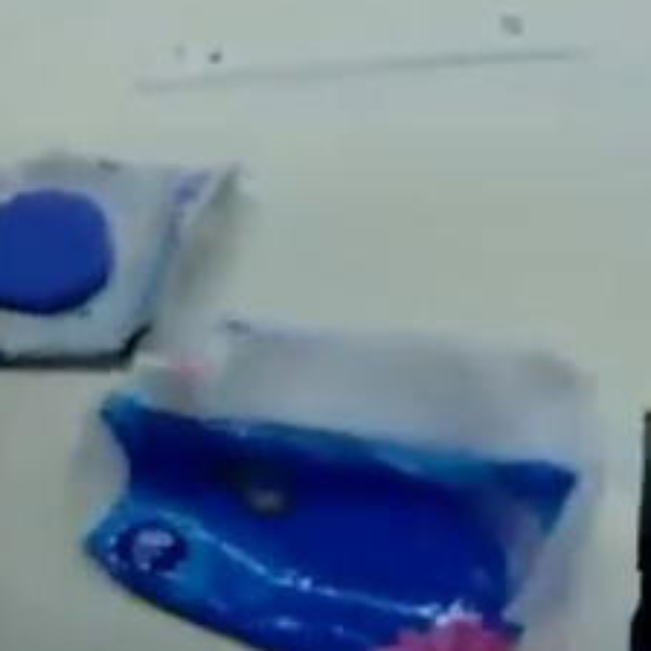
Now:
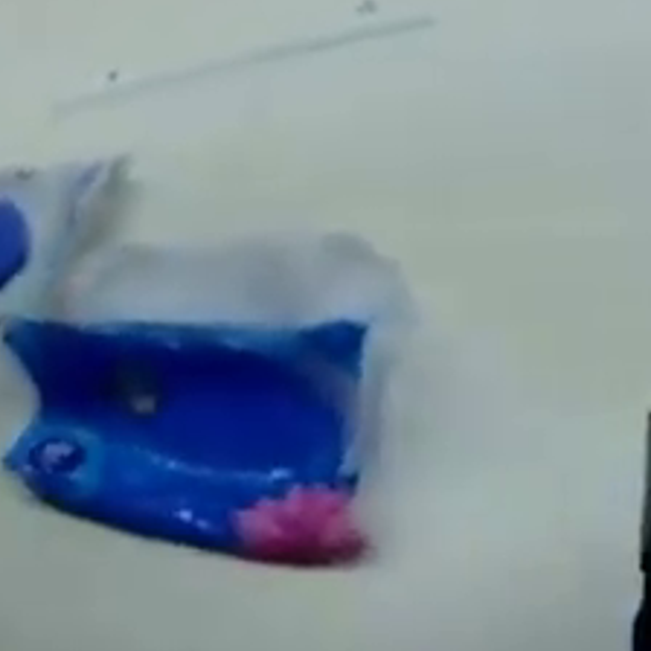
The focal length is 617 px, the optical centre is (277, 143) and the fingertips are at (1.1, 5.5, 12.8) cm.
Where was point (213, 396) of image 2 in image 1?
[356, 508]
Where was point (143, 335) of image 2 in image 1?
[283, 439]
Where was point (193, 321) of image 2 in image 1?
[347, 429]
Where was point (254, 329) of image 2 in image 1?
[425, 451]
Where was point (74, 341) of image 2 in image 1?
[191, 432]
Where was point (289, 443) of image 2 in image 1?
[442, 575]
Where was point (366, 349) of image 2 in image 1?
[571, 499]
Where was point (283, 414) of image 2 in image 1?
[439, 541]
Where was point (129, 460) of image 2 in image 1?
[242, 564]
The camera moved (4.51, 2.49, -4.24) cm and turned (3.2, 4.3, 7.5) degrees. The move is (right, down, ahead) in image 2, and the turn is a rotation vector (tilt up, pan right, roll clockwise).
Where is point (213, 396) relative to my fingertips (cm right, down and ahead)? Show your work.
Same point in image 1: (356, 508)
Lens distortion: too large to triangulate
Depth ≈ 18.7 cm
Right of the camera ≈ -2.1 cm
Down from the camera ≈ 8.2 cm
Offset = (right, down, depth) − fingertips = (-2.1, 8.2, 18.7) − (1.1, 5.5, 12.8) = (-3.2, 2.7, 5.9) cm
Between the fingers? no
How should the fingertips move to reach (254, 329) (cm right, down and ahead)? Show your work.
Same point in image 1: (425, 451)
Lens distortion: too large to triangulate
Depth ≈ 18.2 cm
Right of the camera ≈ -0.7 cm
Down from the camera ≈ 5.7 cm
Offset = (right, down, depth) − fingertips = (-0.7, 5.7, 18.2) − (1.1, 5.5, 12.8) = (-1.8, 0.2, 5.4) cm
Between the fingers? no
